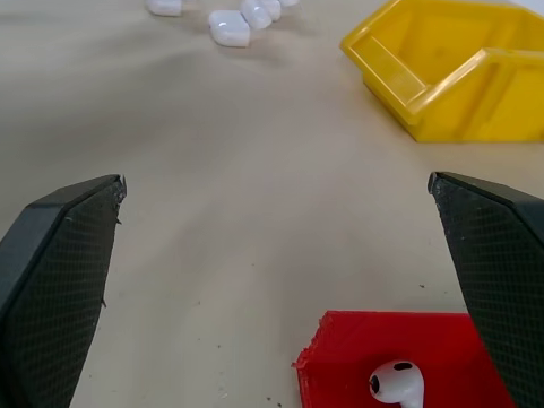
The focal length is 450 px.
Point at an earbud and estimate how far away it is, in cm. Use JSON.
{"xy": [395, 381], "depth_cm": 15.0}
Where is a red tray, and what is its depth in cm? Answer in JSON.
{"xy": [335, 352], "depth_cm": 15.7}
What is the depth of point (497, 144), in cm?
33.3
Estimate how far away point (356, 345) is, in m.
0.155
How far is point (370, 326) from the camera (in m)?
0.146
